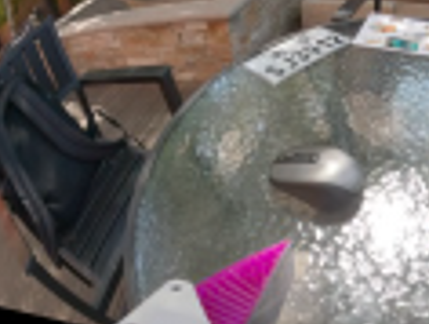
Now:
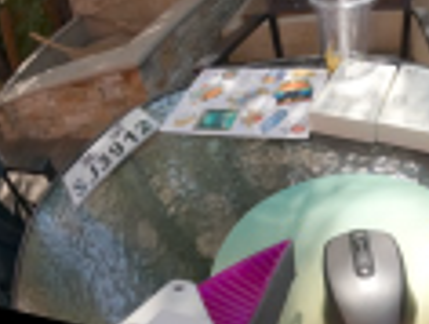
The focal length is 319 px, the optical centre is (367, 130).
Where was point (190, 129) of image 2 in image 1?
[383, 46]
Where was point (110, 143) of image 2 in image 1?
[302, 46]
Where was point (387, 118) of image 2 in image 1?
out of view
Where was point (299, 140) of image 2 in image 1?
out of view
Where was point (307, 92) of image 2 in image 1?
out of view
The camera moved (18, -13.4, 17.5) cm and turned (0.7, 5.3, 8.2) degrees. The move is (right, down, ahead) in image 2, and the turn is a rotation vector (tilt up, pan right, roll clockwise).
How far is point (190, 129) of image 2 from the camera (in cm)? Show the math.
In image 1: (383, 46)
Lens distortion: too large to triangulate
Estimated depth ≈ 35.6 cm
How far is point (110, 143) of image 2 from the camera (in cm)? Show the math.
In image 1: (302, 46)
Lens distortion: too large to triangulate
Estimated depth ≈ 33.1 cm
